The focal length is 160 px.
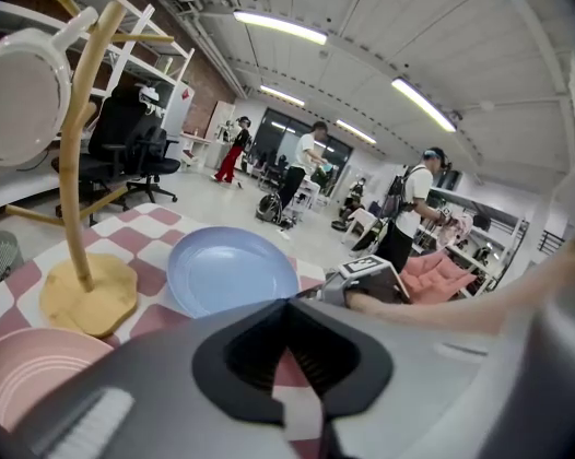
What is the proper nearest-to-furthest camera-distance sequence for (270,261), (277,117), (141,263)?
(141,263)
(270,261)
(277,117)

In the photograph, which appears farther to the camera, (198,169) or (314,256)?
(198,169)

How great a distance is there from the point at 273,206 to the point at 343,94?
3002mm

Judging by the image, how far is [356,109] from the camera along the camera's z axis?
325.2 cm

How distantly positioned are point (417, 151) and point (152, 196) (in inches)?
224.69

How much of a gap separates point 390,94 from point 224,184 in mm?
3690

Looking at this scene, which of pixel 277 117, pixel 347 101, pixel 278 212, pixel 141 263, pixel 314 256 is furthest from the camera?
pixel 277 117

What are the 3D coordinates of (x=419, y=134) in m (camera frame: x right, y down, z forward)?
(2.953, -2.059, 2.780)

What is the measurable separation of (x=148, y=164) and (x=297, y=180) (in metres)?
1.89

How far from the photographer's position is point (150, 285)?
0.703 ft

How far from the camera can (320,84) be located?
2823mm

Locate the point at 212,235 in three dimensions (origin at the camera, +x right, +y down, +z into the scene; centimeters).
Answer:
(-16.5, 1.4, 34.3)

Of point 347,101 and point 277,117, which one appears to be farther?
point 277,117

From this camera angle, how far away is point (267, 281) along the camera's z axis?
34.7 centimetres

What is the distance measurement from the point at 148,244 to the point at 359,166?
5.45 metres

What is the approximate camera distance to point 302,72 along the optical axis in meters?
2.60

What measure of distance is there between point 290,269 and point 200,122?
4738mm

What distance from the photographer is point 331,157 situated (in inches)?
184.13

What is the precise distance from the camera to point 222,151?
397.7 cm

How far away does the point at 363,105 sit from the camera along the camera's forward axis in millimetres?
2924

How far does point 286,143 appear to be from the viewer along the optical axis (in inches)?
182.23

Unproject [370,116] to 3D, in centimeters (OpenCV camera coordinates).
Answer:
(201.1, -269.6, 323.9)

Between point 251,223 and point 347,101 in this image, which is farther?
point 347,101
